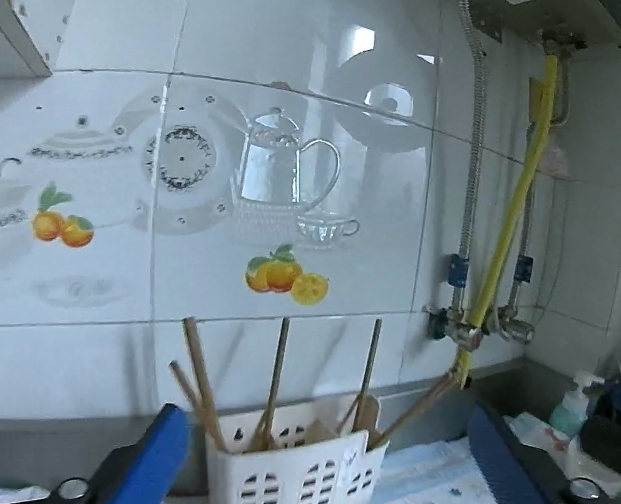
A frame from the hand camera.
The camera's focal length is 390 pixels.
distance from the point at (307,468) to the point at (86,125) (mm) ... 384
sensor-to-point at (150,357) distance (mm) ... 367
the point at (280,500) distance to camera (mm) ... 309
